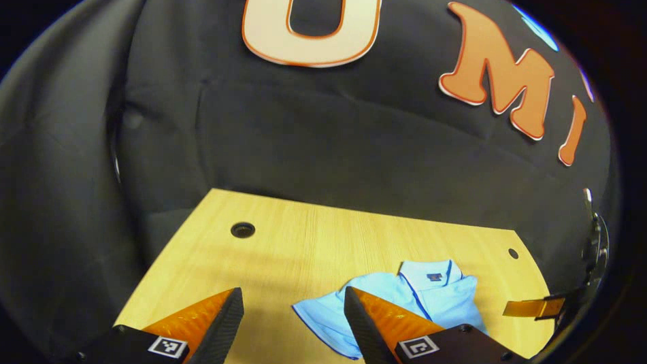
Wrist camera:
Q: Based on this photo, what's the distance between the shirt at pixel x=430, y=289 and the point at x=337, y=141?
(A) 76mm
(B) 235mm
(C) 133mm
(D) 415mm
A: (D) 415mm
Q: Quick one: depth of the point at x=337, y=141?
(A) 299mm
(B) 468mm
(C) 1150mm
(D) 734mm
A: (B) 468mm
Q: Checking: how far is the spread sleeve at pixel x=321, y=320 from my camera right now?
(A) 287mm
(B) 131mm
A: (A) 287mm
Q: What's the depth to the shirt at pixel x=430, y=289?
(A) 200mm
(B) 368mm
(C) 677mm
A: (B) 368mm
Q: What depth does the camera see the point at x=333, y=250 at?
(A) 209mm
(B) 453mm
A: (B) 453mm
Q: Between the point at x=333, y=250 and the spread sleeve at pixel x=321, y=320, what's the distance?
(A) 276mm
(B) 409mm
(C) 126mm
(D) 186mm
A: (D) 186mm
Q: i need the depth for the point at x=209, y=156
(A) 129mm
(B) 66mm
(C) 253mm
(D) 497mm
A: (D) 497mm
